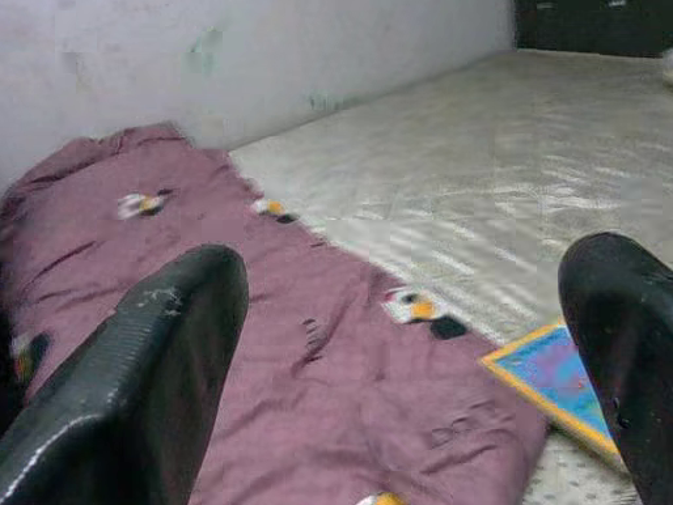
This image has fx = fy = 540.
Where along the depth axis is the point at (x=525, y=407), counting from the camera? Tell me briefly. From the viewpoint of this photo, the point at (x=525, y=407) is 52.1 centimeters away.
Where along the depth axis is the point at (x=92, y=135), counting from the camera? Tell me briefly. From the viewpoint of this photo, the point at (x=92, y=135) is 133.6 centimeters away.
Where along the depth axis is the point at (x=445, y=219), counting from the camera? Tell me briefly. From the viewpoint of this photo, the point at (x=445, y=219) is 92.6 centimeters away.
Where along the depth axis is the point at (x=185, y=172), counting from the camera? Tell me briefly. From the viewpoint of this photo, the point at (x=185, y=172) is 124.7 centimeters away.
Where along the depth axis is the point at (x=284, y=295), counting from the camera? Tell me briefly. From the viewpoint of this photo, the point at (x=284, y=295) is 79.1 centimeters away.
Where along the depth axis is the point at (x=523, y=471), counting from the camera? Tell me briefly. From the viewpoint of this photo, the point at (x=523, y=471) is 46.2 centimeters away.
